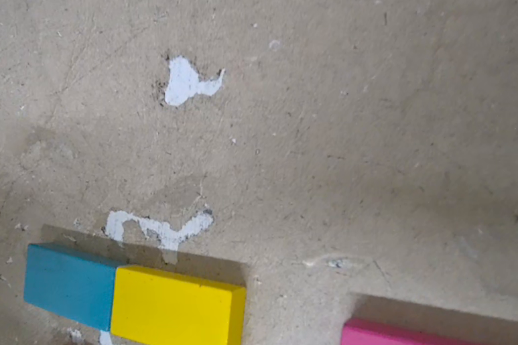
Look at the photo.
the yellow block located at (179, 313)/the grey-blue block located at (68, 277) farther from lens:
The grey-blue block.
required jaw opening for the grey-blue block located at (68, 277):
32 mm.
